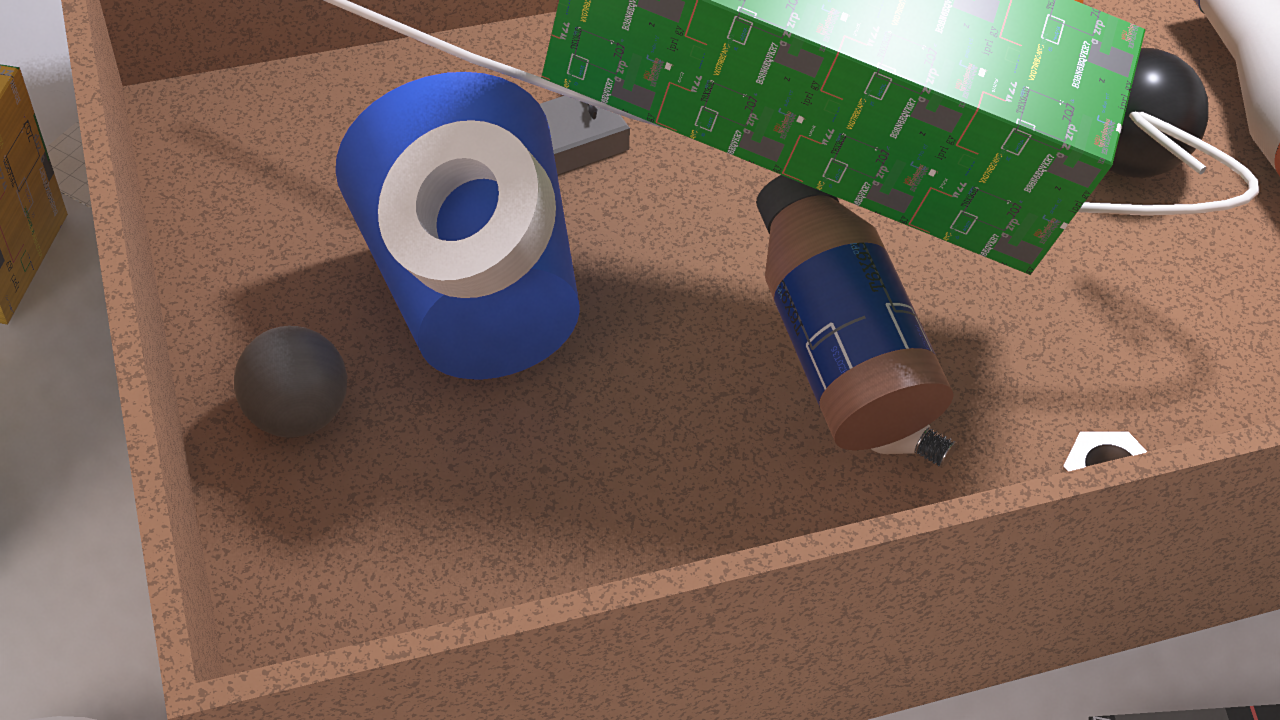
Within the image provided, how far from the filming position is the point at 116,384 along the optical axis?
69.7 cm

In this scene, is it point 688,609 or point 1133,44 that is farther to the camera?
point 1133,44

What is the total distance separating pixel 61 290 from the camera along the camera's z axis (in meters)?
0.727

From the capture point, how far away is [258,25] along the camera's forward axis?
2.613 ft

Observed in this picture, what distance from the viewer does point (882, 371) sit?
0.622 meters

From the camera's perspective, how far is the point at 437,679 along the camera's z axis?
503 millimetres

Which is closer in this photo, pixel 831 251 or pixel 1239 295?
pixel 831 251

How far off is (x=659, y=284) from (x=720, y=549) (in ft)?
0.436

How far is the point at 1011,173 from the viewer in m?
0.611

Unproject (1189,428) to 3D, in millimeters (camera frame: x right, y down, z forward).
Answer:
(219, 27, 696)

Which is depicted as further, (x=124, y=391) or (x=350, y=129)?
(x=350, y=129)

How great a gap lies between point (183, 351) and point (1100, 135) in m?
0.366

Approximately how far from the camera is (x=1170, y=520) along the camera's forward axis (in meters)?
0.564

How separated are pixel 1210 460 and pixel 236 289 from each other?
0.396 m

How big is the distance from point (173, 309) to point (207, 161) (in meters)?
0.086

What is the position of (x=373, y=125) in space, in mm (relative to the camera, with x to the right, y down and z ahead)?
(-104, -91, 679)

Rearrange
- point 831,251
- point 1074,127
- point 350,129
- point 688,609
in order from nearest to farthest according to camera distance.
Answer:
point 688,609, point 1074,127, point 831,251, point 350,129

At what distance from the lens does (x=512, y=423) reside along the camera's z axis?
687 millimetres

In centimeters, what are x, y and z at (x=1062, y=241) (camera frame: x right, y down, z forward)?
(18.3, -5.1, 75.8)

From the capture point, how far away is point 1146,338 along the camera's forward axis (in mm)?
725

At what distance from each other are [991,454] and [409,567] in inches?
9.06

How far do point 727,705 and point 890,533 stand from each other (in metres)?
0.093

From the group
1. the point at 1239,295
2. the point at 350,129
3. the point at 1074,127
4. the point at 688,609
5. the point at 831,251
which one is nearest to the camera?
the point at 688,609
